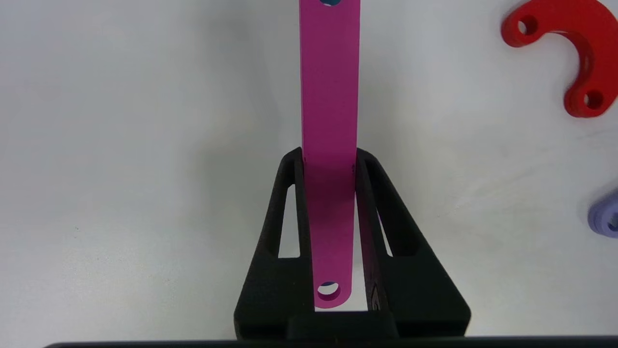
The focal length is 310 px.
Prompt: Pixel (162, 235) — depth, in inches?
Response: Pixel (162, 235) sits about 6.1in away.

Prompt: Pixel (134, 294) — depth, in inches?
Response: Pixel (134, 294) sits about 6.1in away.

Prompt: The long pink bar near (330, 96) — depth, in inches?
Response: The long pink bar near (330, 96) sits about 4.4in away.

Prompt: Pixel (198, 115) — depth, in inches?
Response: Pixel (198, 115) sits about 6.1in away.

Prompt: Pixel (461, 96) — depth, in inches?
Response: Pixel (461, 96) sits about 6.4in away.

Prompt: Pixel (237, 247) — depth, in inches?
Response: Pixel (237, 247) sits about 6.2in away.

